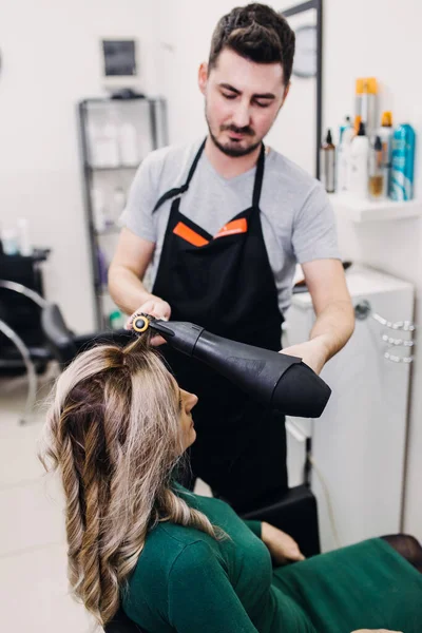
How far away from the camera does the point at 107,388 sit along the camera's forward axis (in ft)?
3.36

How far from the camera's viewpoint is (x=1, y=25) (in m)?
3.60

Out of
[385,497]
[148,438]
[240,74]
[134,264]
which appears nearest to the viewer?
[148,438]

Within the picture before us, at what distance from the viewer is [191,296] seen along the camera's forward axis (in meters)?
1.43

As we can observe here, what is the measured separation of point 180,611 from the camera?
0.97 meters

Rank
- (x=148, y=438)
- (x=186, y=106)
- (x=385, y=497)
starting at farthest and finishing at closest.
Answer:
(x=186, y=106) > (x=385, y=497) > (x=148, y=438)

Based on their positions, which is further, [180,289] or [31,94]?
[31,94]

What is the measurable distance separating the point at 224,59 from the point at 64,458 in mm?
846

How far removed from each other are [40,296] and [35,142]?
98cm

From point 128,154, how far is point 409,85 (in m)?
2.41

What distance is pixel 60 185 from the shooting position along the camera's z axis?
396 cm

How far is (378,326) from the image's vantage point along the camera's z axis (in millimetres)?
1861

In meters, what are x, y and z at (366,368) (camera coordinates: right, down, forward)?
(0.46, 0.16, 1.87)

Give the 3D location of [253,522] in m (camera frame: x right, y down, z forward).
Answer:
(0.10, 0.48, 1.47)

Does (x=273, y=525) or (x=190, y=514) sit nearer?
(x=190, y=514)

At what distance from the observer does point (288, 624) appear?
4.02ft

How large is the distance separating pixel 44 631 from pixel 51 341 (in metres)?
1.06

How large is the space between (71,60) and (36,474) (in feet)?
7.97

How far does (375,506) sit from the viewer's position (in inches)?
80.8

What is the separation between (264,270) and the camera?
4.65ft

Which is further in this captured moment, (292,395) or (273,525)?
(273,525)

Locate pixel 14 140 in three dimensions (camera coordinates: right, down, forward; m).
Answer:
(-1.18, -1.05, 3.79)

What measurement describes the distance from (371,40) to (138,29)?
239cm
